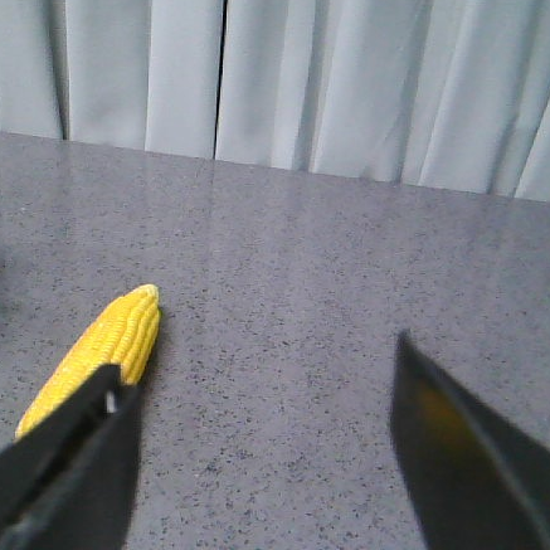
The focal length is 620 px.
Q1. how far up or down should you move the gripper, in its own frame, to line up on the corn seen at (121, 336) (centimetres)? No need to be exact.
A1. 14 centimetres down

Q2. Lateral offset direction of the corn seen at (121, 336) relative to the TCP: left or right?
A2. left

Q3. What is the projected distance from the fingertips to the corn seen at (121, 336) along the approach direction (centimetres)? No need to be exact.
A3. 26 centimetres

